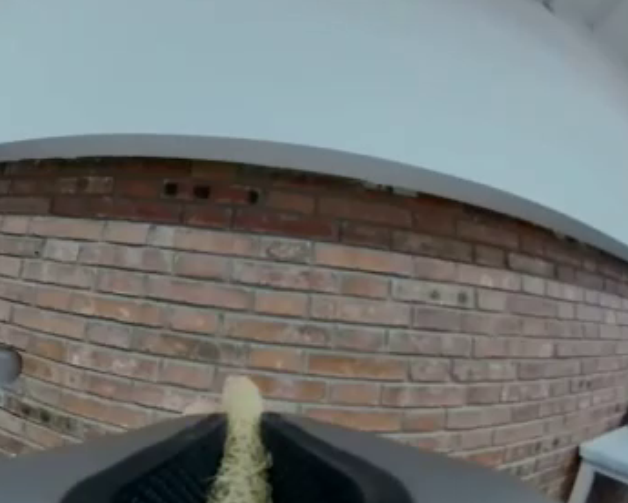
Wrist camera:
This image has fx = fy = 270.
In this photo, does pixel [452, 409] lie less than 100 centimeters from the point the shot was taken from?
Yes

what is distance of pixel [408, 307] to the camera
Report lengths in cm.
Estimated at 63.5 centimeters.

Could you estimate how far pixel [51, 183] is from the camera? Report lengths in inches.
19.8 inches, roughly.

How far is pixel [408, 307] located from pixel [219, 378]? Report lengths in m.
It comes to 0.450 meters.

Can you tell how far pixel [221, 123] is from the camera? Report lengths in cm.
About 48.2 centimeters.

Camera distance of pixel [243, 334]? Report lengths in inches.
Depth: 21.1 inches.

